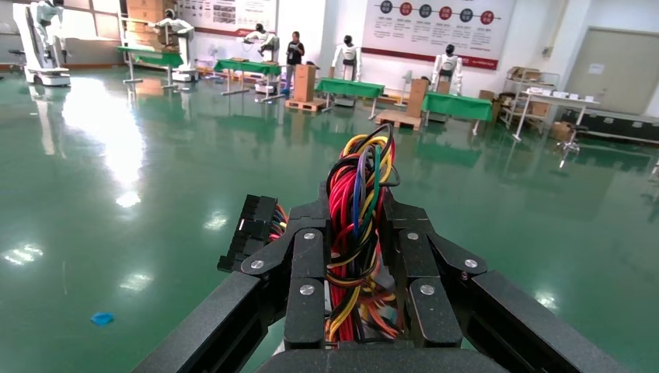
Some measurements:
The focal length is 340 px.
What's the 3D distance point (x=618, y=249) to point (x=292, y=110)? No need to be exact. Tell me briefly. The segment joining point (x=618, y=249) and point (x=292, y=110) has a length of 207 in.
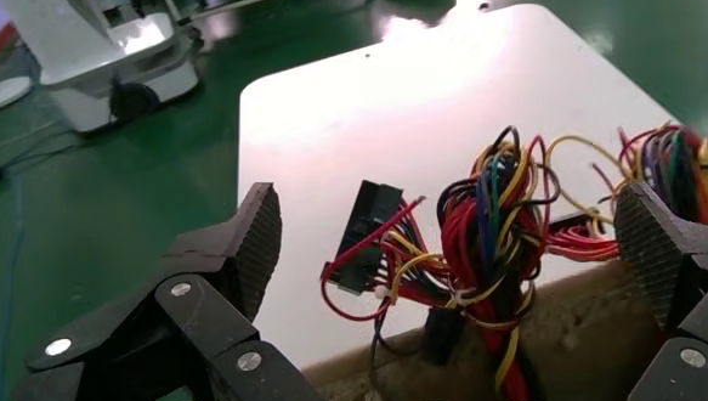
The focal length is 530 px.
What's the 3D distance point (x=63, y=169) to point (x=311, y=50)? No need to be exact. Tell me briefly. The segment joining point (x=63, y=169) and point (x=311, y=50) has a length of 46 in.
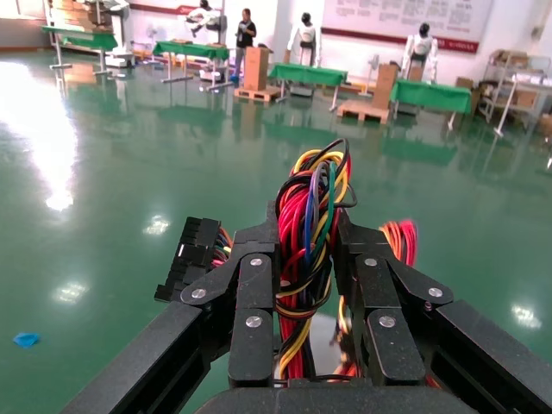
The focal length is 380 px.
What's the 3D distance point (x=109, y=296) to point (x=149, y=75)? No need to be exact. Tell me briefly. The segment joining point (x=109, y=296) and point (x=149, y=75) has a length of 261 in.
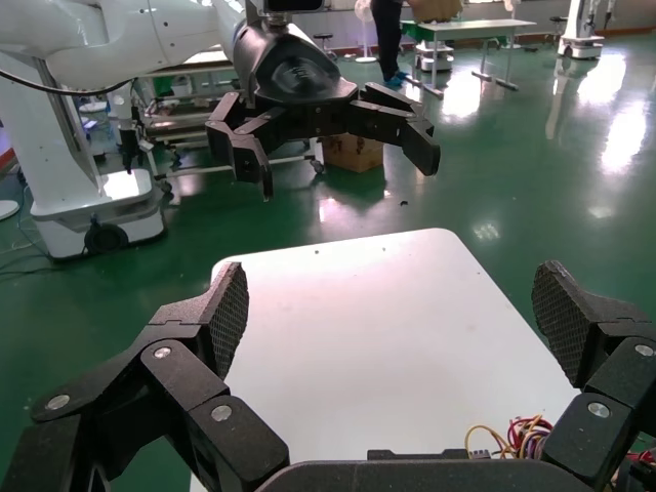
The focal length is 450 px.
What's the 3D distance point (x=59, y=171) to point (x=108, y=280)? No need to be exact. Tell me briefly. The segment joining point (x=59, y=171) and point (x=108, y=280) has a length of 22 in.
